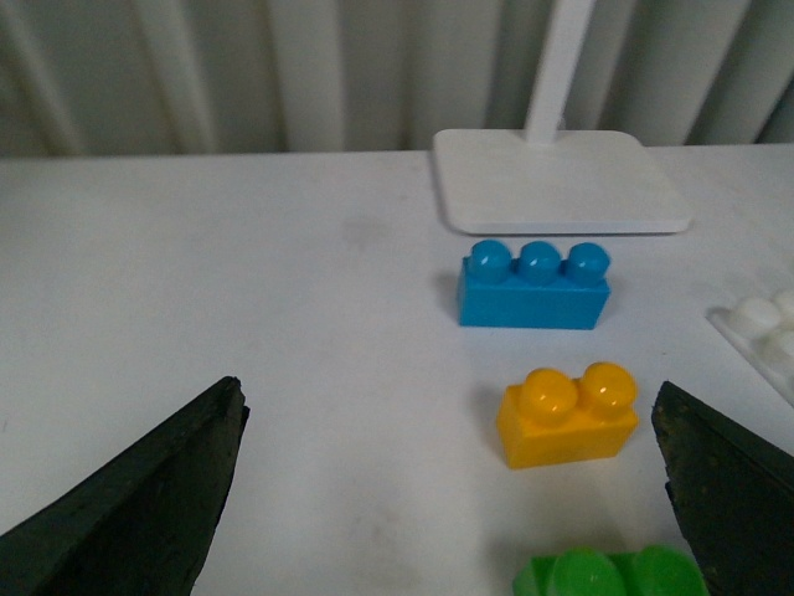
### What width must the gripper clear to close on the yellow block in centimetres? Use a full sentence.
The estimated width of the yellow block is 7.3 cm.

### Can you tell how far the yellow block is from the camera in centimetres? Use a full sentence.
The camera's distance to the yellow block comes out to 24.6 cm.

